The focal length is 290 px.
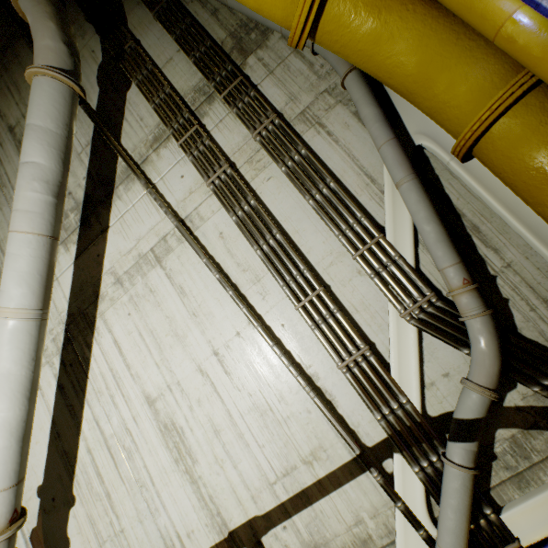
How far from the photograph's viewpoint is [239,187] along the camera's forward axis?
158 inches

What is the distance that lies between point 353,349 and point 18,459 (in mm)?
4202

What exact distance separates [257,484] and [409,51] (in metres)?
4.93

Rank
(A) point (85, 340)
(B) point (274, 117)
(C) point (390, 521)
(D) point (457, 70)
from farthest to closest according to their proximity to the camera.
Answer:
(A) point (85, 340) > (B) point (274, 117) > (C) point (390, 521) > (D) point (457, 70)

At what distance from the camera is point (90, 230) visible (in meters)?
4.95

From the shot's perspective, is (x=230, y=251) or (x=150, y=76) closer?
(x=230, y=251)

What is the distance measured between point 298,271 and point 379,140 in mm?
1737

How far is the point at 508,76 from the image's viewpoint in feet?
8.03

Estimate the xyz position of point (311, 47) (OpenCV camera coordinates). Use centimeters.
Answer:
(47, -282, 372)

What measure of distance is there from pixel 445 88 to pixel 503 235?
5.30 ft

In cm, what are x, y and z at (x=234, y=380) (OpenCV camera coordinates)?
(-53, 141, 386)

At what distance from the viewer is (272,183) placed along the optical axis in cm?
403

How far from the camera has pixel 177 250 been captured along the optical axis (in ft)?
14.4

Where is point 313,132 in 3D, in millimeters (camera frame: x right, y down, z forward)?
(521, -1867, 3934)

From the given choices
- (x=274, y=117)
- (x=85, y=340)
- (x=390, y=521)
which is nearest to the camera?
(x=390, y=521)

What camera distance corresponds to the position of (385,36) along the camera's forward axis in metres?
2.71

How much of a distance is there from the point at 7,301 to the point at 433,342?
16.1 ft

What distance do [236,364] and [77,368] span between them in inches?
109

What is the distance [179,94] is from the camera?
15.4ft

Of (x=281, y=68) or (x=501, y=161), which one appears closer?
(x=501, y=161)

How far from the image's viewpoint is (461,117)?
2.72 meters

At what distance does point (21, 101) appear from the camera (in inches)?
233

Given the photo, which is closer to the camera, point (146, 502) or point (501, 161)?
point (501, 161)
